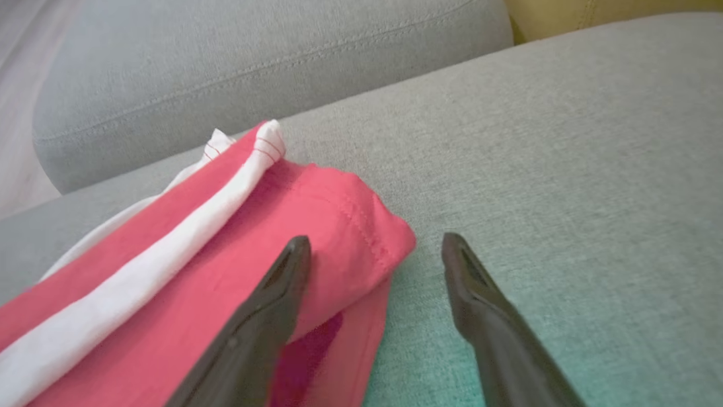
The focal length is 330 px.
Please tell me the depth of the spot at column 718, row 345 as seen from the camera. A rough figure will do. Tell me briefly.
About 101 mm.
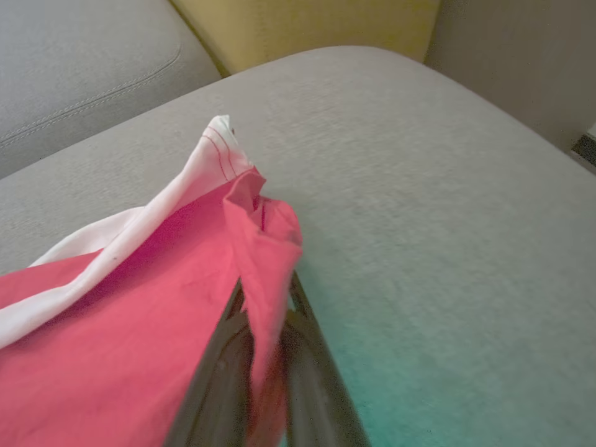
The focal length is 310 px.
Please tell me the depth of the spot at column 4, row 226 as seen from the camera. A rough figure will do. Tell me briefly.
About 193 mm.
